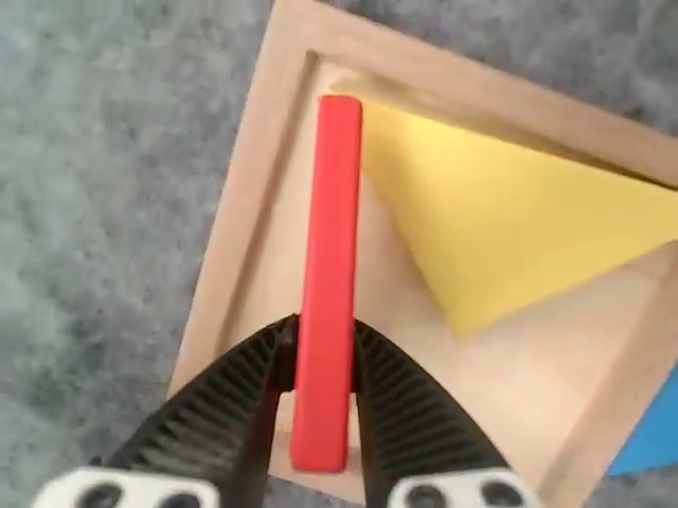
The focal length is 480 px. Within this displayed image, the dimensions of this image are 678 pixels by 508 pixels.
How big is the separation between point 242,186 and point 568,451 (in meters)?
0.116

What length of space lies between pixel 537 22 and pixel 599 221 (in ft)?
0.156

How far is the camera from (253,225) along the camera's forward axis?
0.408 feet

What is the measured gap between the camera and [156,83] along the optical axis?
122 mm

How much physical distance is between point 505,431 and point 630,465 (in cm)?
3.6

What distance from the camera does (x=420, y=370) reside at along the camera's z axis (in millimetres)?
100

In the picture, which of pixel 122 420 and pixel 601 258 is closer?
pixel 601 258

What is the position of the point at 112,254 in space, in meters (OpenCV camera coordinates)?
(-0.062, 0.002, 0.136)

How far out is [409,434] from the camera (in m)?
0.083

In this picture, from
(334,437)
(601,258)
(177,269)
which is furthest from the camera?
(177,269)

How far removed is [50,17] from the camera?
12.1cm

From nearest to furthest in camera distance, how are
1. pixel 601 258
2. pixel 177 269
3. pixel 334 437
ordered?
pixel 334 437, pixel 601 258, pixel 177 269

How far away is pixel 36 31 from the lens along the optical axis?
0.122 metres

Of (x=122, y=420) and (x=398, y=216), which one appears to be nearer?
(x=398, y=216)

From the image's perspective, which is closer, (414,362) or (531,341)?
(414,362)

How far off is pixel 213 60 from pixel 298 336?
7.0 centimetres

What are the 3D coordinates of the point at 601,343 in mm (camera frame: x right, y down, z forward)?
(70, 25, 127)

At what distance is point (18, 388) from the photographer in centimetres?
15.4

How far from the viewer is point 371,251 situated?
128 mm

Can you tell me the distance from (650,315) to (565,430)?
39 mm

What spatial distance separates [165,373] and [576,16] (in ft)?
0.469

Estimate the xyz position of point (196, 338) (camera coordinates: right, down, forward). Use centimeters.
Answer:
(-3.9, 2.5, 13.6)

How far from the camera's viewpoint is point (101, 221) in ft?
0.440
